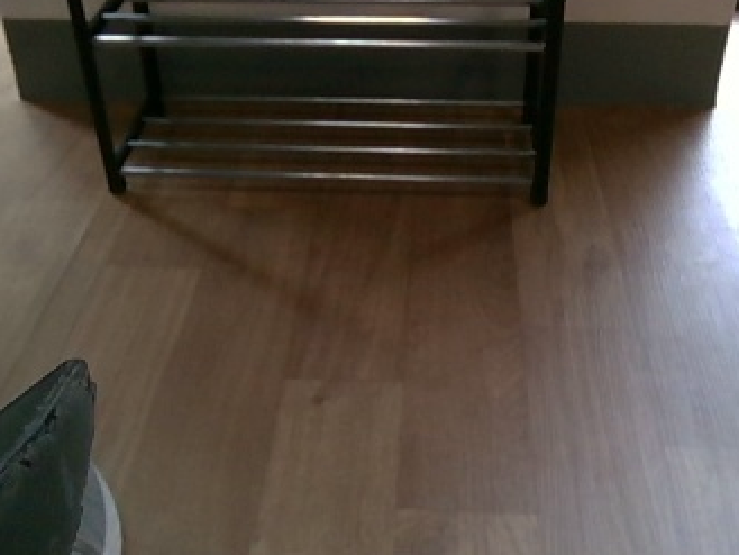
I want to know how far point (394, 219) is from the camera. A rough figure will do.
The camera is 99cm from point (394, 219).

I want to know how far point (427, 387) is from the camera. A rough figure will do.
The camera is 79cm from point (427, 387).

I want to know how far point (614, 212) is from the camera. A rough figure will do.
The camera is 99cm from point (614, 212).

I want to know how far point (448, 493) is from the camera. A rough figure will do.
The camera is 71cm from point (448, 493).

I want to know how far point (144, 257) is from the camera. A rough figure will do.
The camera is 95cm from point (144, 257).

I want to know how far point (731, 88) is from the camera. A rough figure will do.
The camera is 121cm from point (731, 88).

